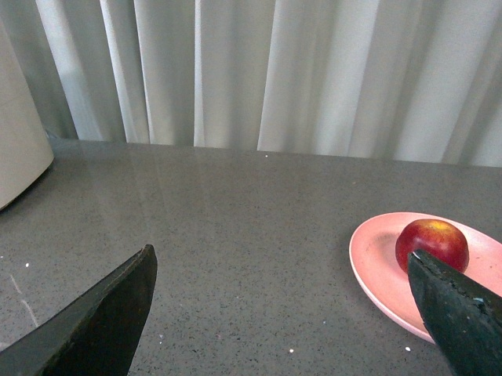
<question>If the two vertical halves of the frame changed places, would the apple be found to the right of the centre line?</question>
<answer>no</answer>
<question>Should a centred tool travel towards or away from the left side of the frame to grab the plate near <380, 277>?</question>
<answer>away from</answer>
<question>Is a right pan the correct fix for the apple being off-centre?</question>
<answer>yes</answer>
